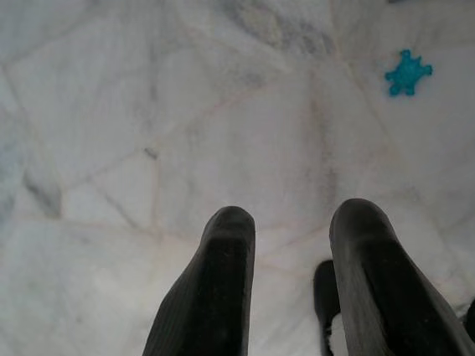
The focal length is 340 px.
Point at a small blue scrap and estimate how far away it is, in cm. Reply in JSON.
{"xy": [410, 71], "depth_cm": 64.8}
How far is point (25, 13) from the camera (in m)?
0.749
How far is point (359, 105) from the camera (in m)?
0.665
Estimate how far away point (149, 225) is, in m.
0.675
